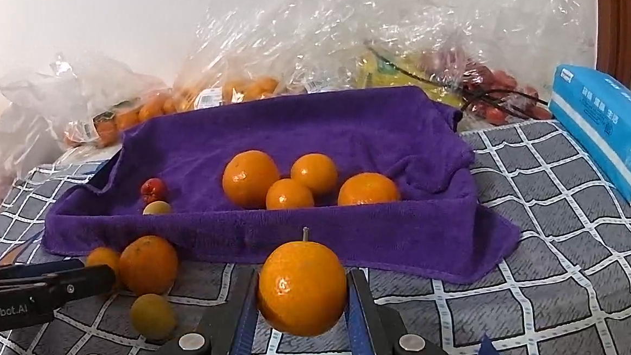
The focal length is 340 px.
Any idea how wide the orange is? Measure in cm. 2.9
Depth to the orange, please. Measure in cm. 10.0
